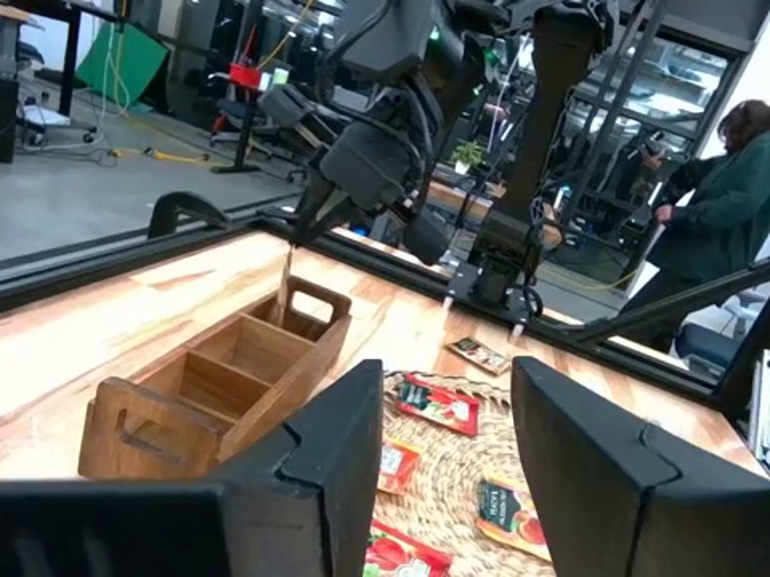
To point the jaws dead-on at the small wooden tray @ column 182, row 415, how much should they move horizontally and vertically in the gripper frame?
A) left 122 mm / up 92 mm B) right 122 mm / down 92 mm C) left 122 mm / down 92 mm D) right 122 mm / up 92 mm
C)

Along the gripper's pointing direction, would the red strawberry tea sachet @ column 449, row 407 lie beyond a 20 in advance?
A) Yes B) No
B)

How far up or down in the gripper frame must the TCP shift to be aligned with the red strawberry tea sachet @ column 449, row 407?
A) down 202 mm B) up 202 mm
A)

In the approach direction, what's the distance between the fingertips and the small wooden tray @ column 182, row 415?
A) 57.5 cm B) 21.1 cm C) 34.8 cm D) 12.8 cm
D)

